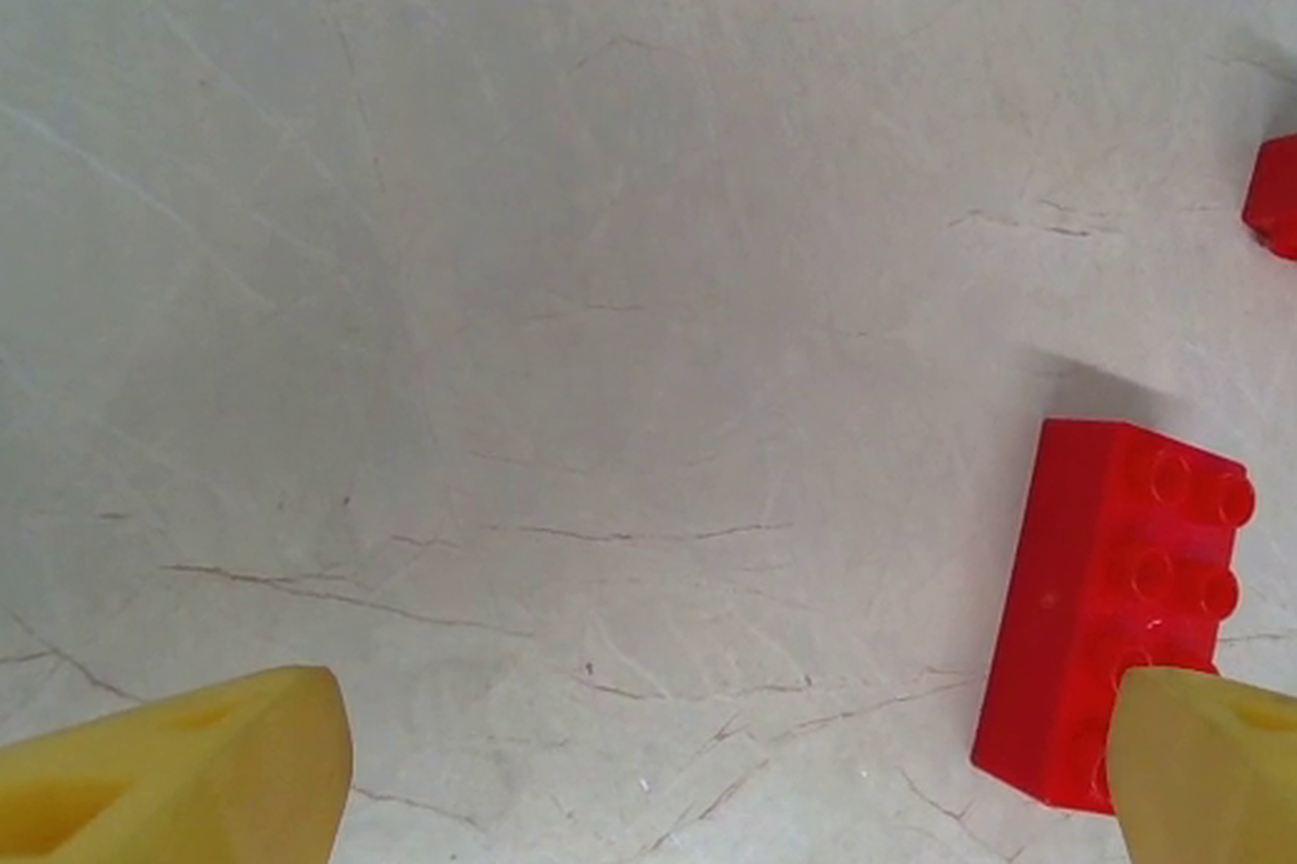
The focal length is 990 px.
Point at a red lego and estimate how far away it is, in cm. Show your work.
Location: (1122, 584)
Edge pixels: (1076, 807), (1156, 435)
Size in pixels = sqrt((1156 - 1076)**2 + (807 - 435)**2) = 381 px
Real size ~ 6.2 cm
Depth = focal length * real size / size in pixels = 990 * 6.2 / 381 = 16.1 cm
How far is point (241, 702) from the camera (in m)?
0.081
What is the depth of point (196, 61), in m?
0.128
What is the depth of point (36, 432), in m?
0.120
